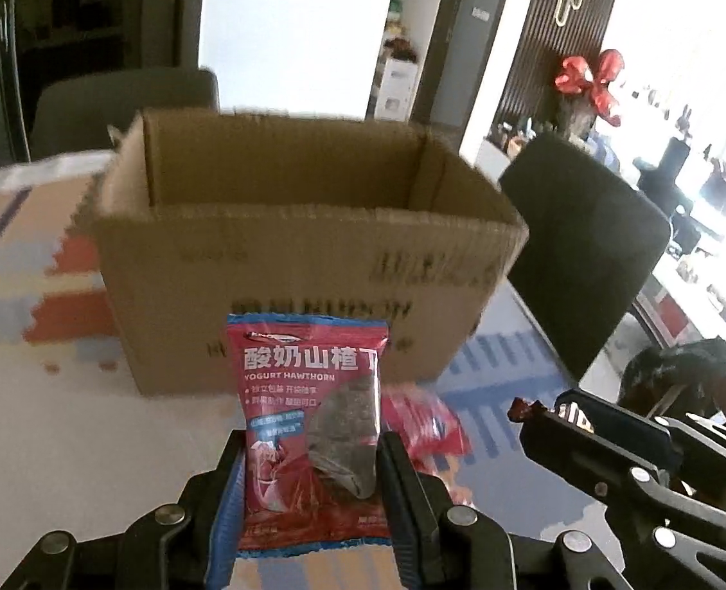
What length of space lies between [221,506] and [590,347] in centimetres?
72.5

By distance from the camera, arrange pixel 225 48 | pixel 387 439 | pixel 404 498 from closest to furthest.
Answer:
pixel 404 498, pixel 387 439, pixel 225 48

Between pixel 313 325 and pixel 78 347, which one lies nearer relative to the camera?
pixel 313 325

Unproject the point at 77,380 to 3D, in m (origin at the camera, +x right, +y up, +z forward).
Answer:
(-0.209, -0.058, 0.230)

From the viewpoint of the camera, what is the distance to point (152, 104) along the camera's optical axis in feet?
1.933

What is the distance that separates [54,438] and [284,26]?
4.287ft

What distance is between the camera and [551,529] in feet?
0.764

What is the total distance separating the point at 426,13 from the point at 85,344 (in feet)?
12.361

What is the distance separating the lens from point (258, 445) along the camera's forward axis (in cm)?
10.3

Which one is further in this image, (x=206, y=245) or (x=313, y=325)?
(x=206, y=245)

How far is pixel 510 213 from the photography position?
0.754 ft

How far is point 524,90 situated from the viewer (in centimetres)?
217.2

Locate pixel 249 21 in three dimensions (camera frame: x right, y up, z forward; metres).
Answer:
(-0.324, 0.894, 1.012)

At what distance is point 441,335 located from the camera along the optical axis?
0.862ft

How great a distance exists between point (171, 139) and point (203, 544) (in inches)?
10.84

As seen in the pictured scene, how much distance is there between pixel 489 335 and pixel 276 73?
46.99 inches

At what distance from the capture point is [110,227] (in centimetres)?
14.5

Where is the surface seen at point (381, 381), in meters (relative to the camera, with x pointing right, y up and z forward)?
(0.015, -0.064, 0.291)

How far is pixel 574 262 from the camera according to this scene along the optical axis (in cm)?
66.6

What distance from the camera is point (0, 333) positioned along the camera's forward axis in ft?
0.769

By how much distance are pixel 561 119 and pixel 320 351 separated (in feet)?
9.334

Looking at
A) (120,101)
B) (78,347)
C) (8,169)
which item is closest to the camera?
(78,347)

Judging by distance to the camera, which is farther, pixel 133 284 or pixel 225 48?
pixel 225 48
